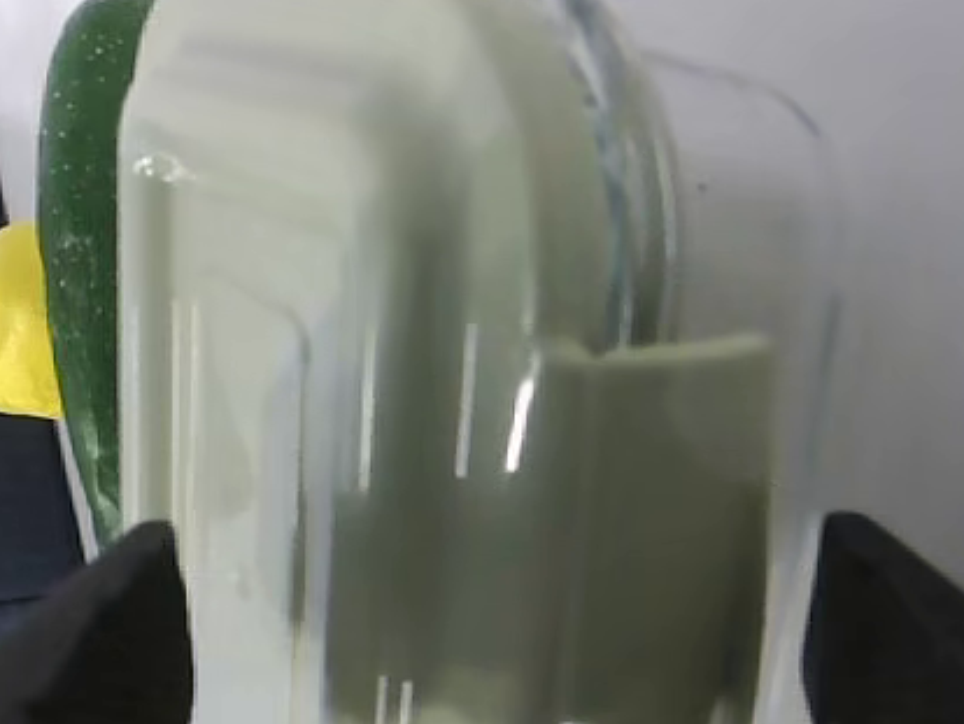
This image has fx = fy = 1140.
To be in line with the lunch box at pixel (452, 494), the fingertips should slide 0.3 cm left.
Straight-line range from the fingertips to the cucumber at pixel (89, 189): 17.5 cm.
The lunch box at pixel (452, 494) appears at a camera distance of 9.7 cm.
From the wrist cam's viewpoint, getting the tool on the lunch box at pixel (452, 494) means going up.
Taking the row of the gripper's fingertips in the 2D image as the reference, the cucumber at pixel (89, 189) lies above it.
